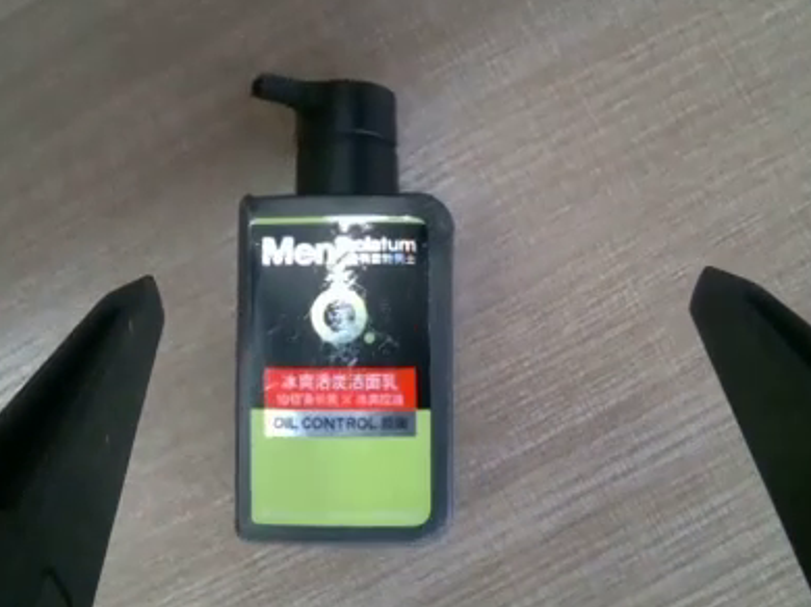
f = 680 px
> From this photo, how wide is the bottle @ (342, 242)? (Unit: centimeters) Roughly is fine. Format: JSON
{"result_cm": 6}
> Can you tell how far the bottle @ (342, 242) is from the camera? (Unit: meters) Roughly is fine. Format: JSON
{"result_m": 0.19}
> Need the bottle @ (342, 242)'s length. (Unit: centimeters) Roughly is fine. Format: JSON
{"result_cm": 13}
